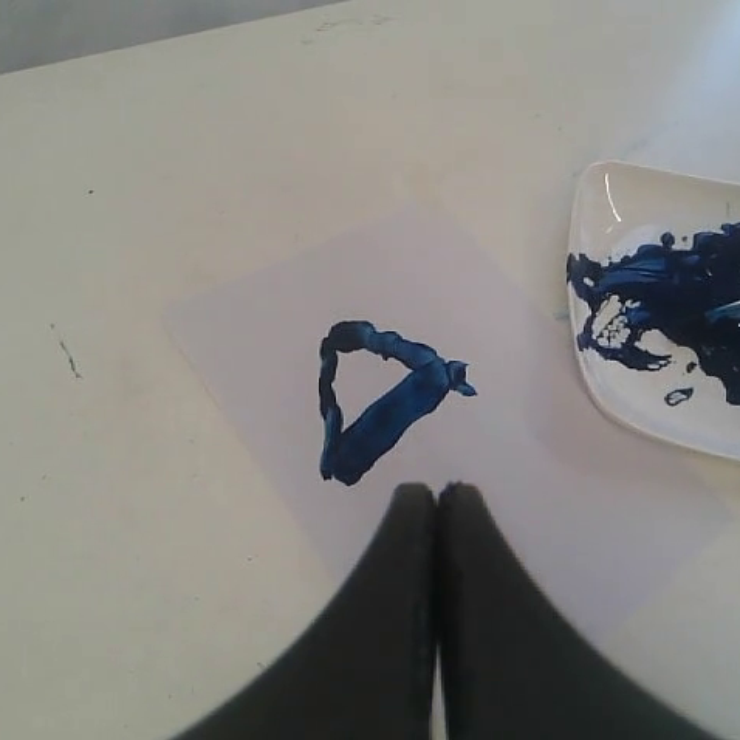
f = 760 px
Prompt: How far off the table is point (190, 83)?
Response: 0 mm

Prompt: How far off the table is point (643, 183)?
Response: 17 mm

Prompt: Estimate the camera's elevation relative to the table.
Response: 390 mm

